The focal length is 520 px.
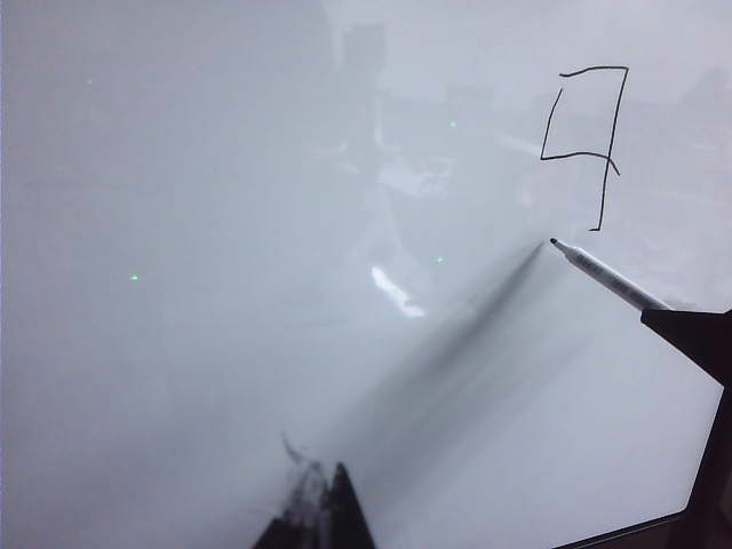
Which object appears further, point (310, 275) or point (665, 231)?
point (665, 231)

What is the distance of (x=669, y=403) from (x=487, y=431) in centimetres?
23.8

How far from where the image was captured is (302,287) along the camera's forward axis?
385 mm

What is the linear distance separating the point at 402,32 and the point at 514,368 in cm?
32.1

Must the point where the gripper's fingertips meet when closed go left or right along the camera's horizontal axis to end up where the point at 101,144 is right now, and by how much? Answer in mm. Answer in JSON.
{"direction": "left", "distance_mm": 144}

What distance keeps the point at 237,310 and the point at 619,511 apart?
1.808ft

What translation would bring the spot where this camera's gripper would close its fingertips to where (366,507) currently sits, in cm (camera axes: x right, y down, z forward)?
(0.0, 18.4, 40.5)

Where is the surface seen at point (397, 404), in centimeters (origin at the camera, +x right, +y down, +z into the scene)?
(2.0, 11.7, 47.4)

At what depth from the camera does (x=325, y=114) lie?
0.337 metres

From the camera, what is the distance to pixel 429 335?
17.87 inches

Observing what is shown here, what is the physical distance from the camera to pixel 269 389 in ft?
1.382

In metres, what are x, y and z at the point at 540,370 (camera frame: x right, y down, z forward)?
(0.164, 0.094, 0.518)

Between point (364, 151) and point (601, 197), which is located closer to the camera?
point (364, 151)

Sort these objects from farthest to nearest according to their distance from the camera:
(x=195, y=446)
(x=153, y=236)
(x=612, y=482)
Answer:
1. (x=612, y=482)
2. (x=195, y=446)
3. (x=153, y=236)

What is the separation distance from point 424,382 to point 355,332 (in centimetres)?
9.6

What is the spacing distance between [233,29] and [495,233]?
0.833 ft

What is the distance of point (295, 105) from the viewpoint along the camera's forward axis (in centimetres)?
32.6

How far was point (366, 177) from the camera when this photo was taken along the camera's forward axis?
369mm

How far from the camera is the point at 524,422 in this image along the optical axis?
1.758ft

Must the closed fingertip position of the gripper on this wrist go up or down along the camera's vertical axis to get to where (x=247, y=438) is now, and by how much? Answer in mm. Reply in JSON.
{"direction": "down", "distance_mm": 97}

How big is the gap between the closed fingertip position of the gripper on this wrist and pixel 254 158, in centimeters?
26.7

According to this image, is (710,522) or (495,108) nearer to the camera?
(495,108)

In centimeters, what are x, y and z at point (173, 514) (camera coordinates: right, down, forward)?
(-16.5, 19.4, 42.5)

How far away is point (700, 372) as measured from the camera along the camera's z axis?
599 mm

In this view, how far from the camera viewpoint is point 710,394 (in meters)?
0.619

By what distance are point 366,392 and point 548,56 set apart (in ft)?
1.019

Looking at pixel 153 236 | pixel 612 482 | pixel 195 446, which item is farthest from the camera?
pixel 612 482
